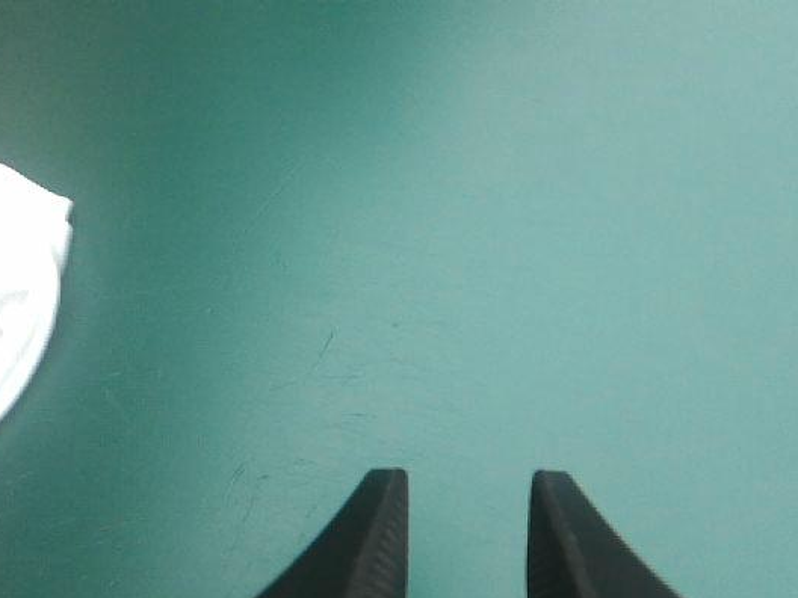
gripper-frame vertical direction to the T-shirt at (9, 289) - down
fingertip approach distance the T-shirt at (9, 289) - 28.0 cm
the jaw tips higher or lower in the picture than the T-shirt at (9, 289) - lower
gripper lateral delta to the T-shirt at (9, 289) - 24.3 cm to the left
